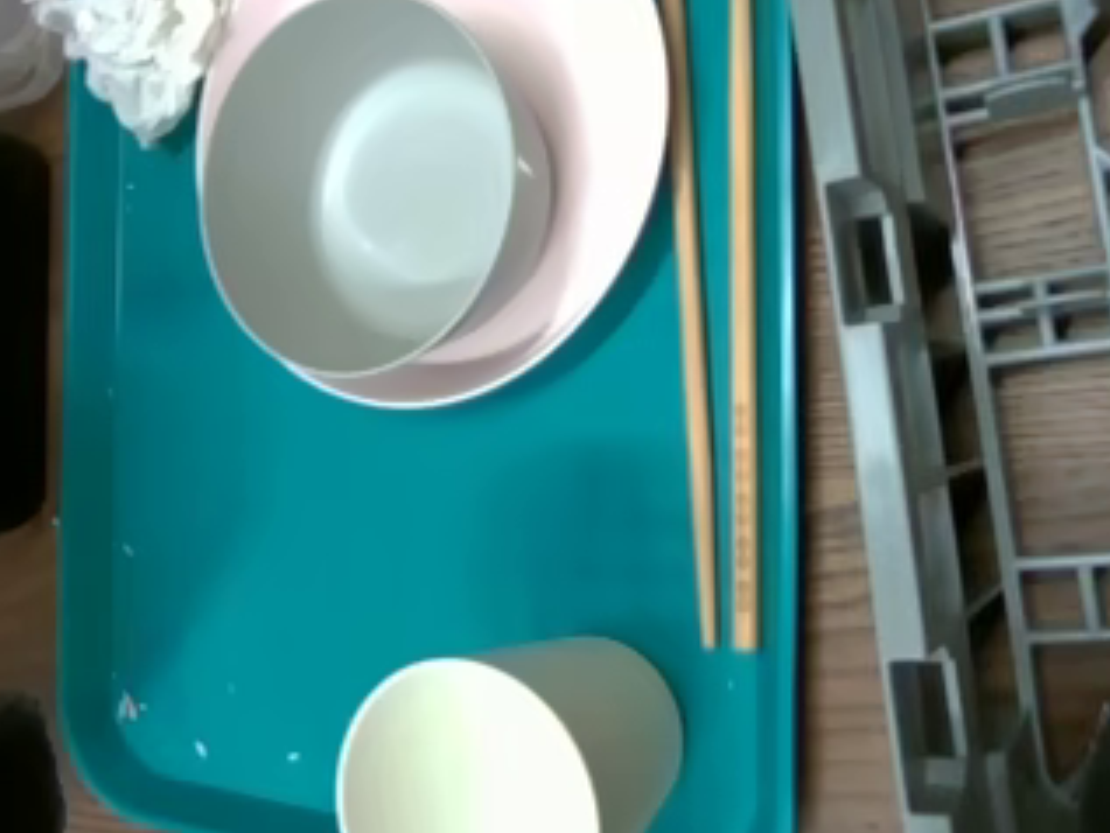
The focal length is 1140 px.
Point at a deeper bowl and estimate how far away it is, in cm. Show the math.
Location: (376, 173)
Edges: (215, 281), (504, 89)
Span in pixels = √((504 - 215)² + (281 - 89)²) = 347 px
Real span ≈ 11.3 cm
Depth = focal length × real span / span in pixels = 1140 × 11.3 / 347 = 37.1 cm
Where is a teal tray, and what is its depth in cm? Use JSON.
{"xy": [313, 540], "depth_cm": 41.2}
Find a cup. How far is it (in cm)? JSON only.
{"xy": [516, 747], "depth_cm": 28.8}
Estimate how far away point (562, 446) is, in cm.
36.6
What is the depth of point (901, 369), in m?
0.232
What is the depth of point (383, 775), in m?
0.299
